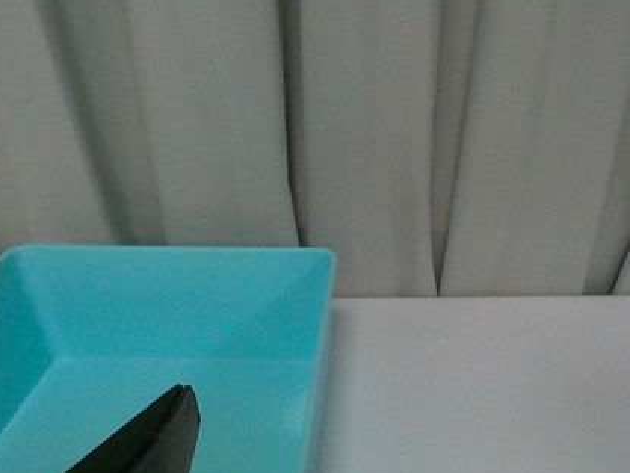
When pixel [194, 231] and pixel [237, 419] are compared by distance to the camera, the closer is pixel [237, 419].
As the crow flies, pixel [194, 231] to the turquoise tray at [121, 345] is 10.9 centimetres.
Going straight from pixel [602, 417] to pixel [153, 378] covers 34.2 centimetres.
